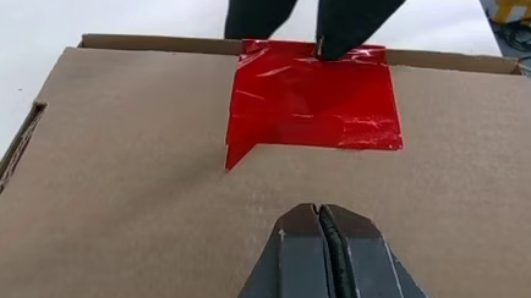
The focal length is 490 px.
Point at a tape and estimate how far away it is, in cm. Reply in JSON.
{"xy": [315, 98], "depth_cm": 13.5}
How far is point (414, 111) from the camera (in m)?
0.132
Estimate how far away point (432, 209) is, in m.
0.112
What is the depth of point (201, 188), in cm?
11.3
